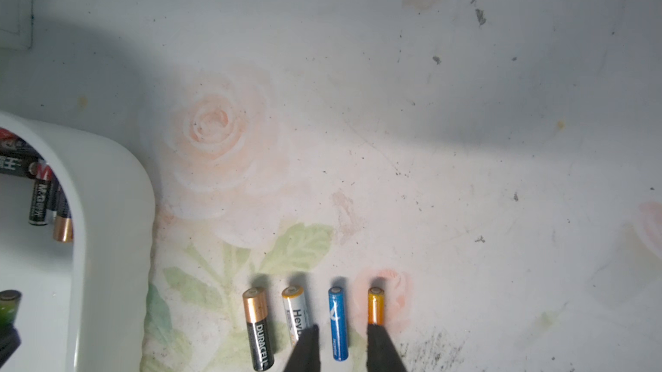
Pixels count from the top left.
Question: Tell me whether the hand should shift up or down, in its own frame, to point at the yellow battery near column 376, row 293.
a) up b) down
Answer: b)

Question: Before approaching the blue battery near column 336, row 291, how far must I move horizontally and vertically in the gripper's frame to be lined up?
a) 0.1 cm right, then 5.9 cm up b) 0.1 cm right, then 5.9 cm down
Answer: b)

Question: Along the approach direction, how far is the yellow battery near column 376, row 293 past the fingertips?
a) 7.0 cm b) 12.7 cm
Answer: a)

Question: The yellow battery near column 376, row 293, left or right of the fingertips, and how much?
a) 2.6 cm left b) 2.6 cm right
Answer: b)

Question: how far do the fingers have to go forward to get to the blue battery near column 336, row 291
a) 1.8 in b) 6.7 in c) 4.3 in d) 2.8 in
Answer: d)

